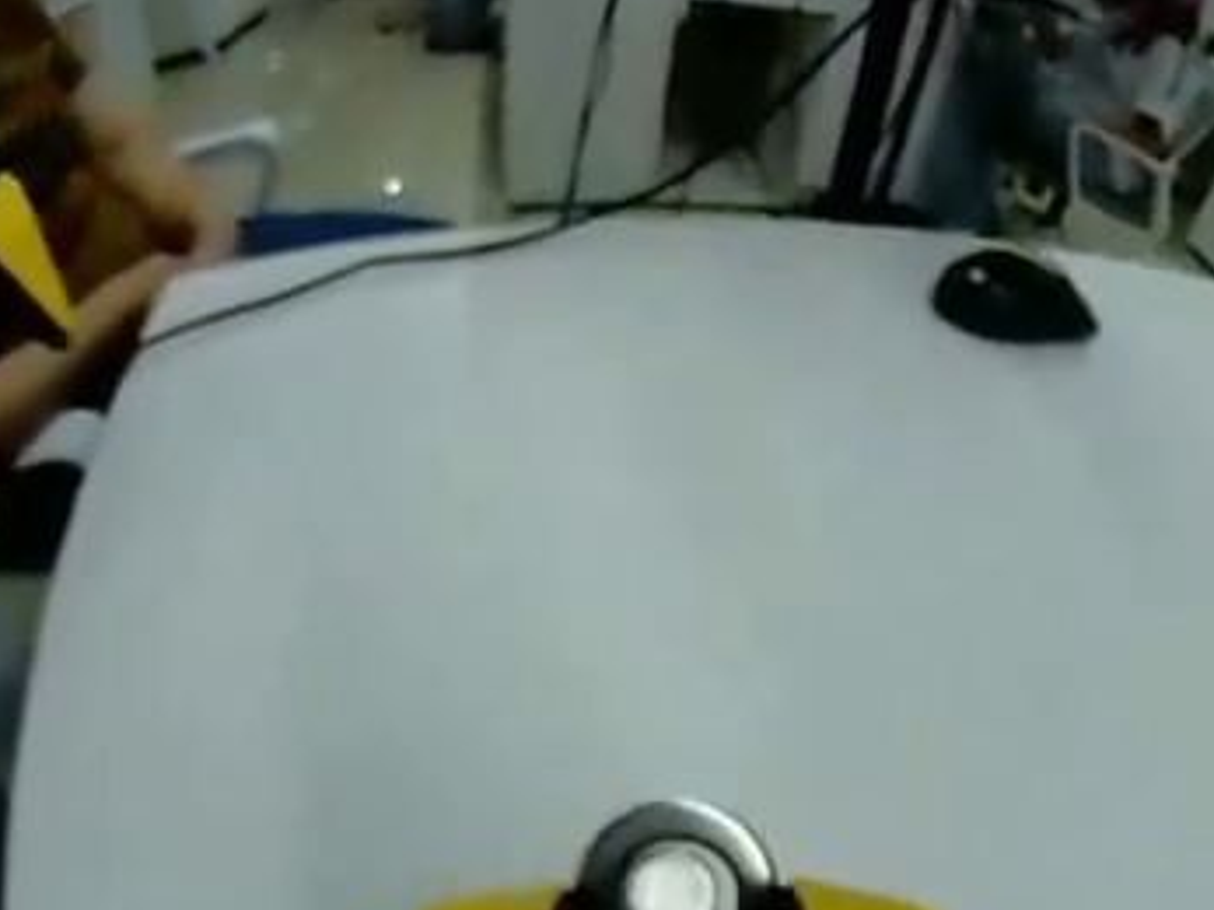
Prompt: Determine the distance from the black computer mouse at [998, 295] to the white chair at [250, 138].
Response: about 896 mm

